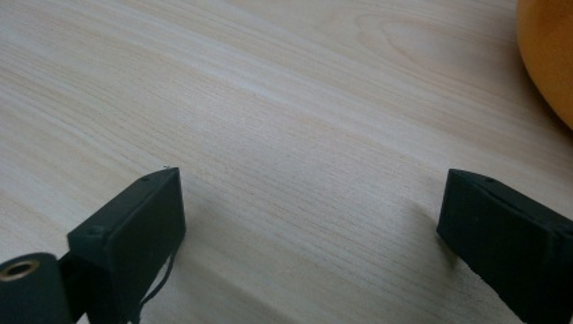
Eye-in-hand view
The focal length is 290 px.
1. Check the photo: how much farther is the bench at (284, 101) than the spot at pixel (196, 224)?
Approximately 2.6 cm
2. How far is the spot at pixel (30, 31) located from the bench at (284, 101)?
Approximately 13.8 cm
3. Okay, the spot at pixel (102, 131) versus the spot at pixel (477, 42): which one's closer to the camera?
The spot at pixel (102, 131)
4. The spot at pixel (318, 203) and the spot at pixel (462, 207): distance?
Approximately 4.6 cm
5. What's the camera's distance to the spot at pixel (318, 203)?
Approximately 10.7 cm
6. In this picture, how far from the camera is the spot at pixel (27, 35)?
Approximately 14.8 cm
